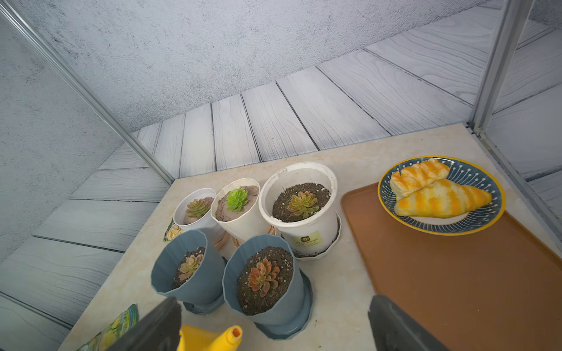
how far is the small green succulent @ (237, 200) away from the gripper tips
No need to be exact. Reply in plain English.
The separation between the fingertips and the small green succulent @ (237, 200) measures 38 cm.
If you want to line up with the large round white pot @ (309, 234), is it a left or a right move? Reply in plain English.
The large round white pot @ (309, 234) lies to the gripper's right.
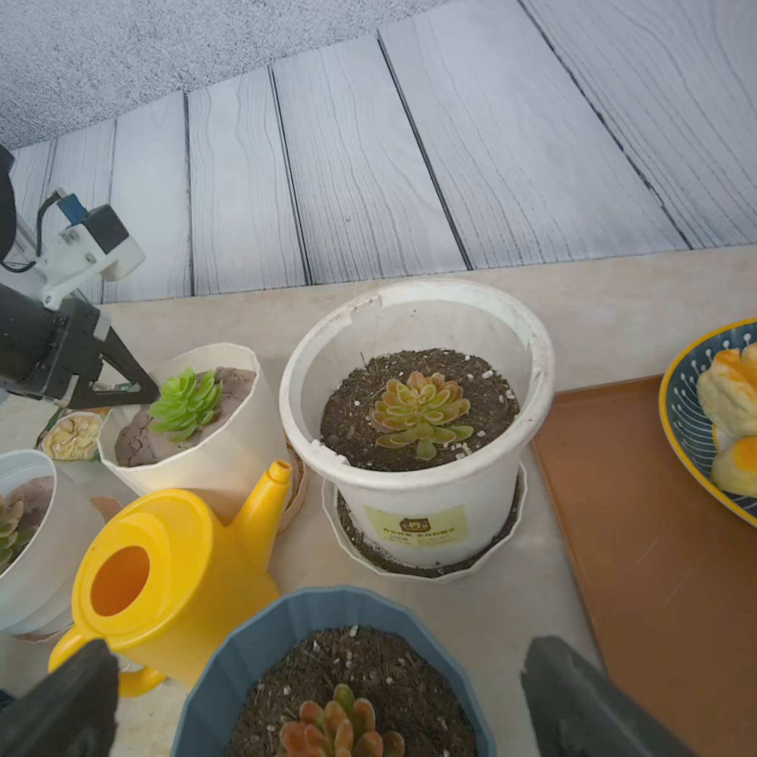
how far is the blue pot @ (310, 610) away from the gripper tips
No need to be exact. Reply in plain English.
The separation between the fingertips and the blue pot @ (310, 610) measures 13 cm.
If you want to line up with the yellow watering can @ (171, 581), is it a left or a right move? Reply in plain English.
The yellow watering can @ (171, 581) lies to the gripper's left.
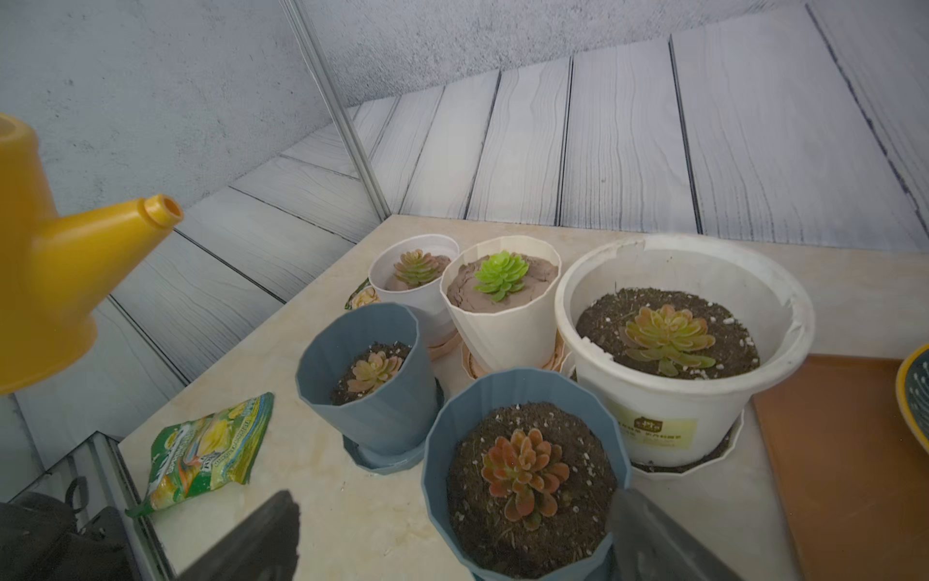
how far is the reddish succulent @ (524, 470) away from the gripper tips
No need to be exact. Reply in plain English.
The separation between the fingertips and the reddish succulent @ (524, 470) measures 14 cm.
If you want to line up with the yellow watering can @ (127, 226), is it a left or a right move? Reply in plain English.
The yellow watering can @ (127, 226) lies to the gripper's left.
